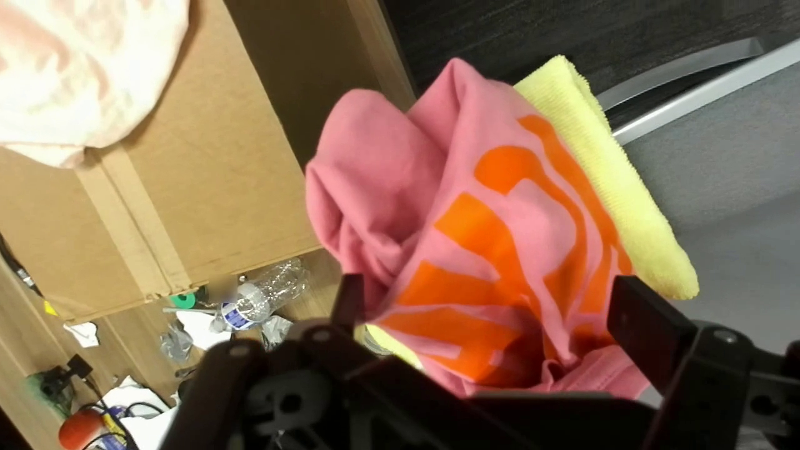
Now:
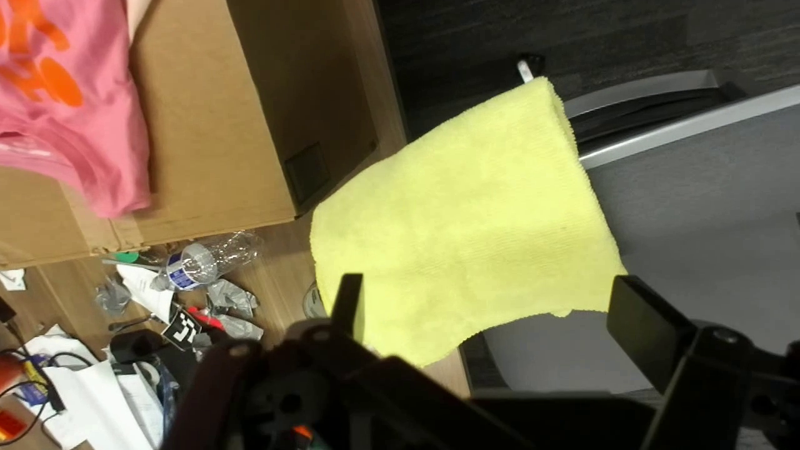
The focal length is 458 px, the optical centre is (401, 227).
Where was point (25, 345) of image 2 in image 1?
[103, 398]
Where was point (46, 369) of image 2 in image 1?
[123, 420]
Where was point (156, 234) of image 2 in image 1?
[202, 275]
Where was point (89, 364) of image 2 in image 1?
[160, 411]
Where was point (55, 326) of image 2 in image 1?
[127, 377]
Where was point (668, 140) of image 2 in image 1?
[710, 99]
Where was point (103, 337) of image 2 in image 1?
[171, 384]
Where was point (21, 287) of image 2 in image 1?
[95, 343]
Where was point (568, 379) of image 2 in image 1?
hidden
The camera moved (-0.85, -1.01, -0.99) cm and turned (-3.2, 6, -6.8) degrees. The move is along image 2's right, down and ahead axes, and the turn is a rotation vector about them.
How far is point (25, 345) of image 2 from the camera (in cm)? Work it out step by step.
In image 1: (103, 398)
Lens distortion: small
With the camera's turn undone = (103, 398) rotated by (3.2, -6, 6.8) degrees = (17, 341)
Disparity in x = 17 - 25 = -8 px, too small to triangulate
Depth by eye ≈ 93.1 cm
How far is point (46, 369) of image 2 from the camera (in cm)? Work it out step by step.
In image 1: (123, 420)
Lens distortion: small
With the camera's turn undone = (123, 420) rotated by (3.2, -6, 6.8) degrees = (38, 365)
Disparity in x = 38 - 46 = -8 px, too small to triangulate
Depth by eye ≈ 93.4 cm
